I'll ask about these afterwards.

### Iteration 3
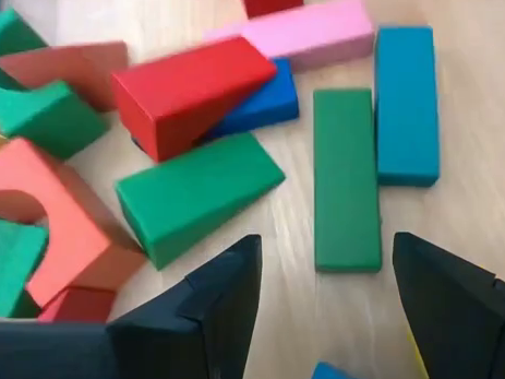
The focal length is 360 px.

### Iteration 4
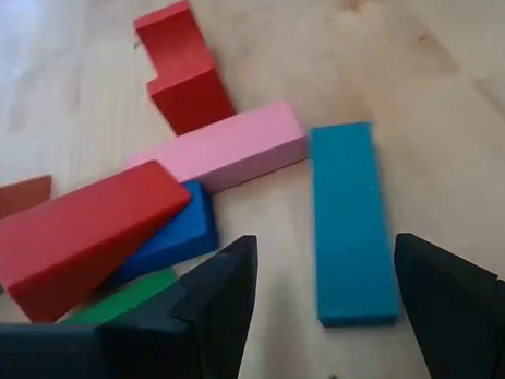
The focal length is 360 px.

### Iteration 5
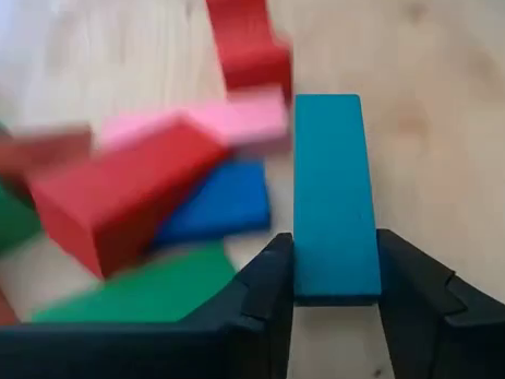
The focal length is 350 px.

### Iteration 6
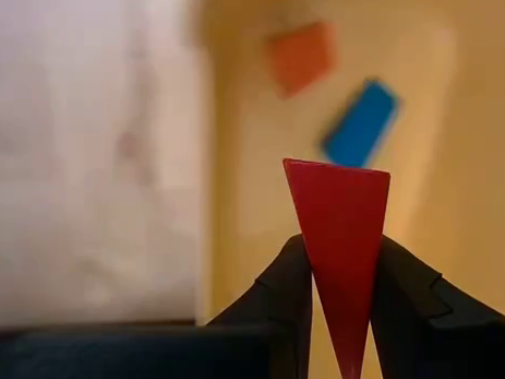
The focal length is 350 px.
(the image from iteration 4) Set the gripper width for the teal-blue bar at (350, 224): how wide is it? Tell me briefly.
Around 0.9 inches across.
